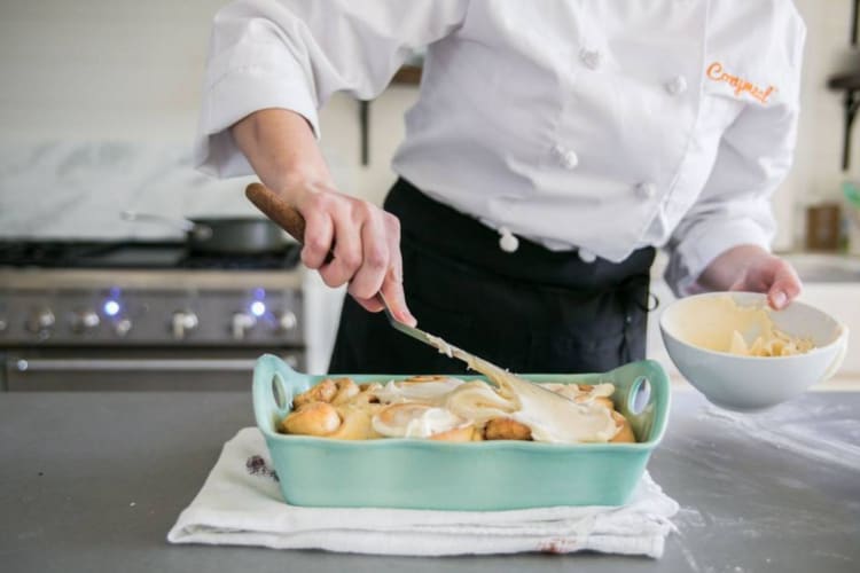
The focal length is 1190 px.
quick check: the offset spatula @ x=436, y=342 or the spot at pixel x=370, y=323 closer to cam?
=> The offset spatula @ x=436, y=342 is closer.
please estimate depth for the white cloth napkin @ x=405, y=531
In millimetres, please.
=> 973 millimetres, roughly.
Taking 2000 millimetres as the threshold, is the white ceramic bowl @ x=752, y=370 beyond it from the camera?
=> No
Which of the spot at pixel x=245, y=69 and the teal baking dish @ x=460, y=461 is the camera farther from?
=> Probably the spot at pixel x=245, y=69.
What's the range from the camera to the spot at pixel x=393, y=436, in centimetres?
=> It's 98.9 centimetres away.
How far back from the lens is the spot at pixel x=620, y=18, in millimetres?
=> Estimated at 1329 millimetres.
